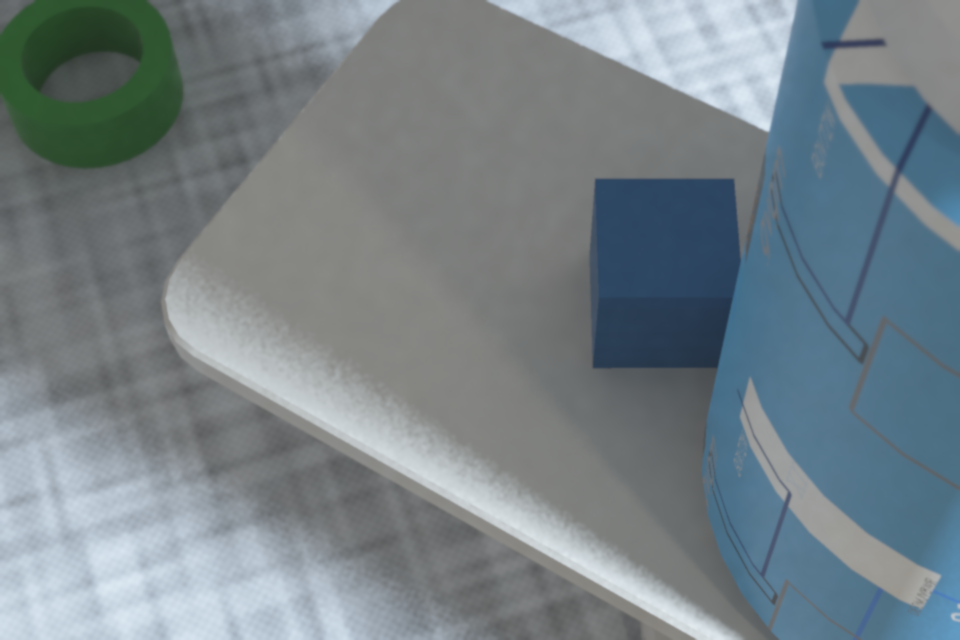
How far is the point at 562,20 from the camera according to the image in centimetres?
48.1

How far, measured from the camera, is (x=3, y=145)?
462mm

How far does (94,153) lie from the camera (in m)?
0.45

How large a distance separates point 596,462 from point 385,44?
4.08 inches

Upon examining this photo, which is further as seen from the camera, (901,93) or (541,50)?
(541,50)

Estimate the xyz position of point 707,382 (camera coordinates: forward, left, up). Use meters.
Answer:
(0.315, -0.041, -0.011)

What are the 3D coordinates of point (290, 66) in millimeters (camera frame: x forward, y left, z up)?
(474, 52, 70)

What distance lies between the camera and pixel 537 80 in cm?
35.0

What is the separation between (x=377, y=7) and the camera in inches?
19.06

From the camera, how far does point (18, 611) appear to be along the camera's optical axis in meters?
0.40

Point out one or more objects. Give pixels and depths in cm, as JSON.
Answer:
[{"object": "block", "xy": [662, 271], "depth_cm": 29.7}]

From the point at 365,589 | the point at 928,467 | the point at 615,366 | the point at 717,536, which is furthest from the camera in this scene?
the point at 365,589

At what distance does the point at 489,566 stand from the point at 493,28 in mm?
125

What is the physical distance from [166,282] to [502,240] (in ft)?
0.21

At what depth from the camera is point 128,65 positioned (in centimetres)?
47.5

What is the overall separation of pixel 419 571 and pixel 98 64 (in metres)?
0.17

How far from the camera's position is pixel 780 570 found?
10.49 inches

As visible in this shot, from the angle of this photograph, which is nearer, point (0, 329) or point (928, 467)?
point (928, 467)
